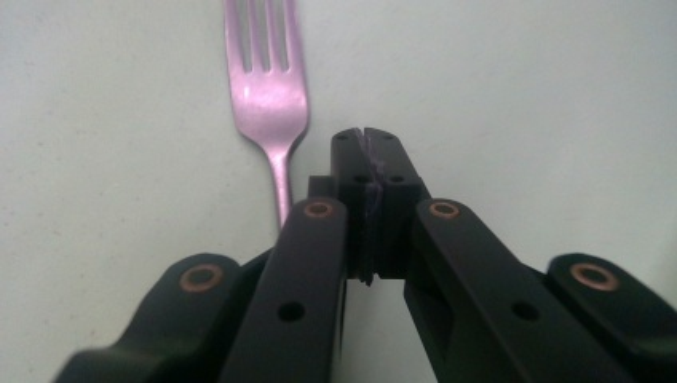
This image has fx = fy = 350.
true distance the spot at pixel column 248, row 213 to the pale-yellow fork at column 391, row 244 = Not found.
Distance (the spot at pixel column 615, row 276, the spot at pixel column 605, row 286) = 0.4 cm.
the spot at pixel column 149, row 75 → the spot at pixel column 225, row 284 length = 8.1 cm.
